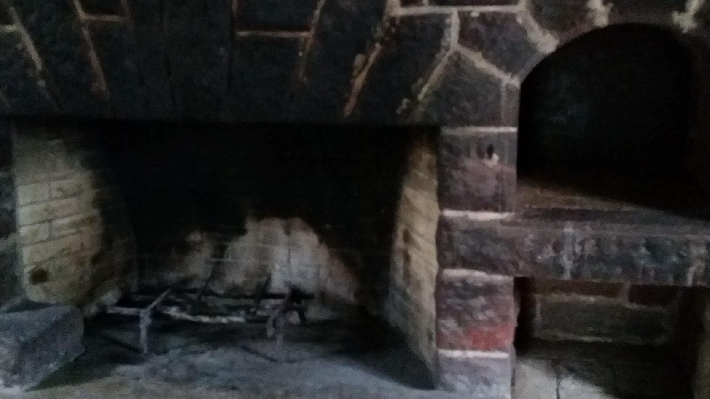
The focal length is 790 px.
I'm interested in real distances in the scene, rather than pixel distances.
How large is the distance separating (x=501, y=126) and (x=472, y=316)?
54 cm

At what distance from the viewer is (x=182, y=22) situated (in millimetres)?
2113

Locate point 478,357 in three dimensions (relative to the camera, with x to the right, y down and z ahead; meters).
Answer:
(0.35, 0.44, 2.25)

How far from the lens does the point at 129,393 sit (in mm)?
2304

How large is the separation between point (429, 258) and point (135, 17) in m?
1.09

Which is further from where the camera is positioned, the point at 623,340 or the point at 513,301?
the point at 623,340

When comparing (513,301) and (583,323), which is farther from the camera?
(583,323)

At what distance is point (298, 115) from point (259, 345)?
857mm

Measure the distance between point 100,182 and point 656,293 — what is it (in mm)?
1970

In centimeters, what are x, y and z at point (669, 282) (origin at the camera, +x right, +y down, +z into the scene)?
(84, 22, 215)

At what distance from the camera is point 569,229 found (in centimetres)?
214

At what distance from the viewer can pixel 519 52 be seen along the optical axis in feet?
6.64

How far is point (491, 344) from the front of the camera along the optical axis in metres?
2.24

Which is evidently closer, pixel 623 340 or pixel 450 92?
pixel 450 92

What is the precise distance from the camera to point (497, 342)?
2.24 meters

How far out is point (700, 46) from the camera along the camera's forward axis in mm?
2141

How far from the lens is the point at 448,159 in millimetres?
2130

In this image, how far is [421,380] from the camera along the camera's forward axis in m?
2.36

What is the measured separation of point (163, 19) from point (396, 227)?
104cm

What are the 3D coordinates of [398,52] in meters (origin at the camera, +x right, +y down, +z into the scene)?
(0.11, -0.38, 2.05)

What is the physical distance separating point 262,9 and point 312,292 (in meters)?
1.16
